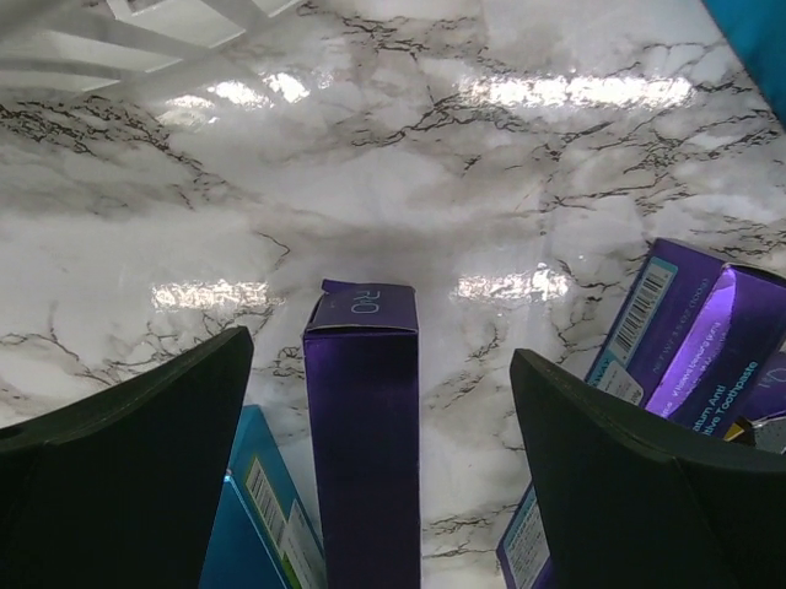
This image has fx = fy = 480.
| the blue carton at (263, 545) L/R of the fingertips | left |
| closest to claw, the purple carton at (361, 330) or the white basket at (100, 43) | purple carton |
